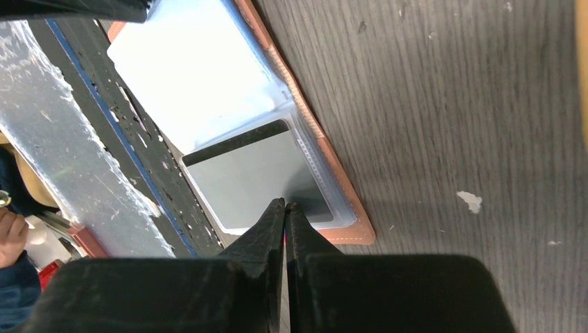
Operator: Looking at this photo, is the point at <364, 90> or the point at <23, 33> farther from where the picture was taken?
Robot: The point at <23, 33>.
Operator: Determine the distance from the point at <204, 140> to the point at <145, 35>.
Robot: 58 millimetres.
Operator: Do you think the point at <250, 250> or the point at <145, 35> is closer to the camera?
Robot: The point at <250, 250>.
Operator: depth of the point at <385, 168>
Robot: 122 millimetres.
